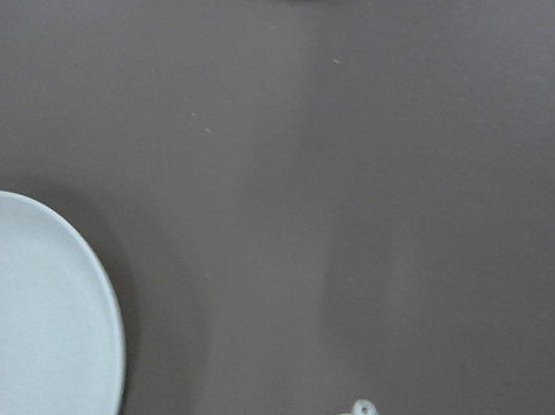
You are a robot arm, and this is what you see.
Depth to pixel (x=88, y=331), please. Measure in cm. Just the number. 34.5
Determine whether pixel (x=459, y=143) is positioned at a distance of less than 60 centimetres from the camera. Yes
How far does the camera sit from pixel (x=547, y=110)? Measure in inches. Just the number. 11.2
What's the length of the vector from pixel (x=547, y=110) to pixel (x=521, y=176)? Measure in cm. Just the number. 3.9
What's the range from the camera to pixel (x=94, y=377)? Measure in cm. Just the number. 33.7
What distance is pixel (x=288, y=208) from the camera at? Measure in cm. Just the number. 32.2
